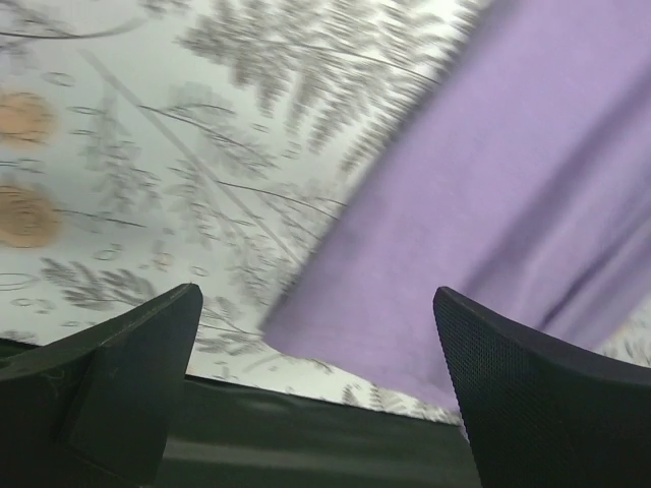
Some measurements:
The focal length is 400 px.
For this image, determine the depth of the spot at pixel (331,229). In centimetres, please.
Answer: ~19.1 cm
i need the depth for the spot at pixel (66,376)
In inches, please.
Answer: ~2.9 in
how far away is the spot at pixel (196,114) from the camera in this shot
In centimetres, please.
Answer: ~15.3 cm
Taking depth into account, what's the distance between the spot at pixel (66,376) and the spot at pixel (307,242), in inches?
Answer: ~5.1 in
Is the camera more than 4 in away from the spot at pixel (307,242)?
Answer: yes
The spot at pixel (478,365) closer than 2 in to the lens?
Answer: no
